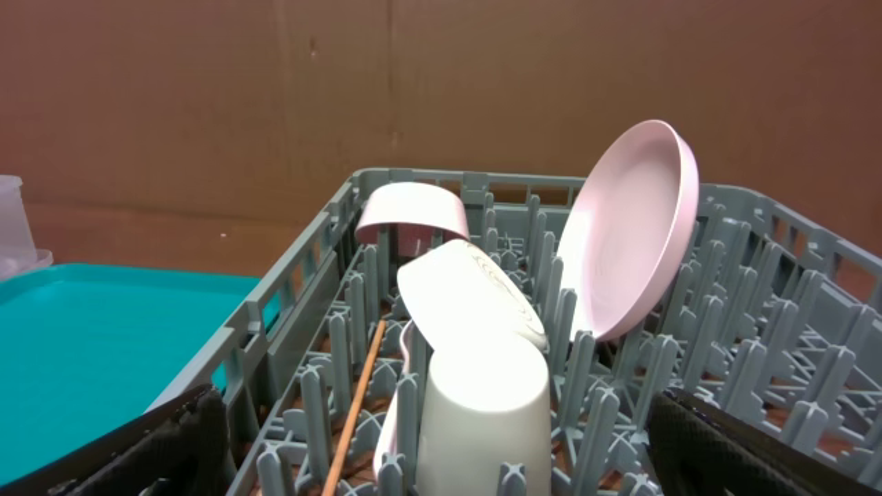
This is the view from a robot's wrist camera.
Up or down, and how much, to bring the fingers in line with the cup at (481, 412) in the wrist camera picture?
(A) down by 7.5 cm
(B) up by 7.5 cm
(A)
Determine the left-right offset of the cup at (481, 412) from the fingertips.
right by 1.9 cm
